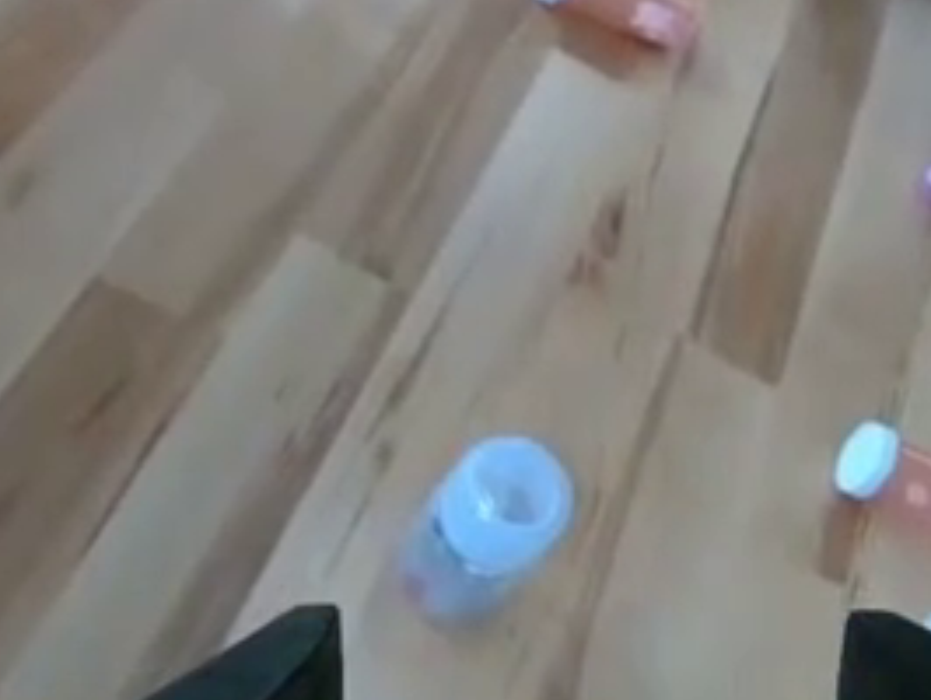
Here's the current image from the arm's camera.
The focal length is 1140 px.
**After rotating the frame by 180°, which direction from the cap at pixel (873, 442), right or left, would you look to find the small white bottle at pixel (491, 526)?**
right

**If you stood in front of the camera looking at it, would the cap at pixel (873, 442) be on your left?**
yes

